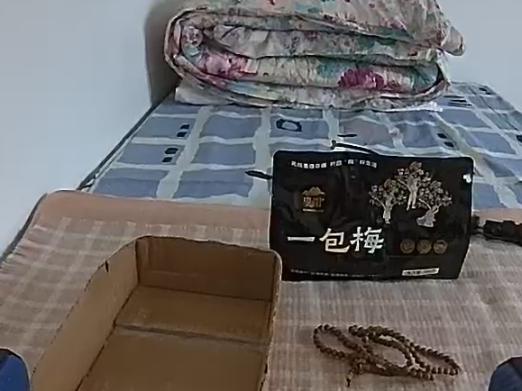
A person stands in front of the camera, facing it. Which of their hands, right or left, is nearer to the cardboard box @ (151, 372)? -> right
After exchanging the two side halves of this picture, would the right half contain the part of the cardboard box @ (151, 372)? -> yes
